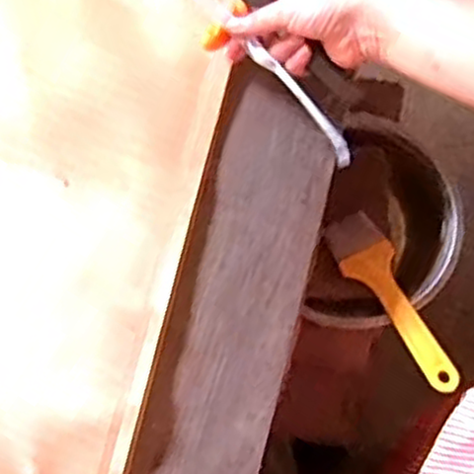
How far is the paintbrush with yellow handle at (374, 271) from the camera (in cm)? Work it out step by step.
Edge pixels: (346, 216), (438, 392)
Real span ≈ 16.6 cm
Span in pixels = √((438 − 346)² + (392 − 216)²) = 199 px
Focal length ≈ 720 px
Depth = focal length × real span ÷ span in pixels = 720 × 16.6 ÷ 199 = 60.1 cm
